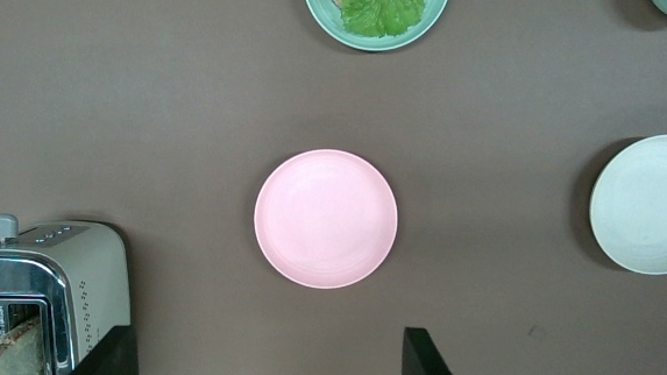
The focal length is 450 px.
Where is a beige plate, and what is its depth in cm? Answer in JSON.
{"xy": [634, 205], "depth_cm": 63.5}
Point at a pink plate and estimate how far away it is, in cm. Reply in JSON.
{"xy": [325, 217], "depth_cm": 64.7}
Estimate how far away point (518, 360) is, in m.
0.675
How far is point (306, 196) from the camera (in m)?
0.644
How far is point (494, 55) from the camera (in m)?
0.619
